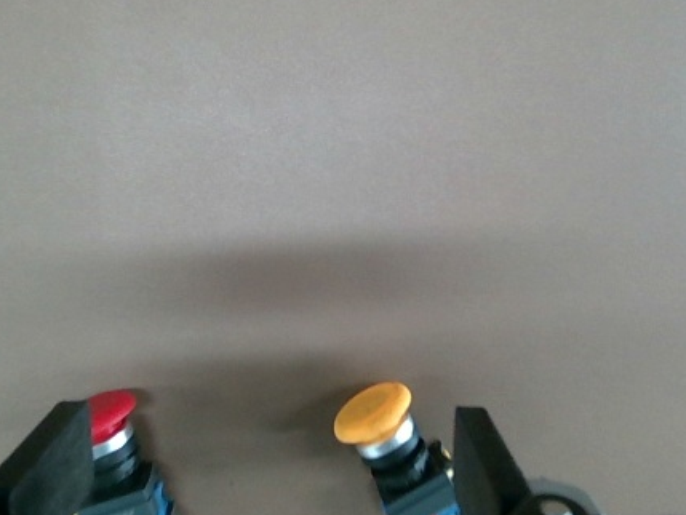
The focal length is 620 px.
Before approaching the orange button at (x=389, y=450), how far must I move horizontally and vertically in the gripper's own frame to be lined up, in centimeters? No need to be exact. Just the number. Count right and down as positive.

+4, +6

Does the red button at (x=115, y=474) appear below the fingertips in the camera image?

yes

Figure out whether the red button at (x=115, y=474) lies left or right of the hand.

left

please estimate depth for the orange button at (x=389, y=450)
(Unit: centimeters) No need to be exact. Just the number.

27

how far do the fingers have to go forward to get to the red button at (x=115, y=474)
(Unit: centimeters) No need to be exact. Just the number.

10

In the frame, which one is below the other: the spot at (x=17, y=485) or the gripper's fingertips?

the spot at (x=17, y=485)

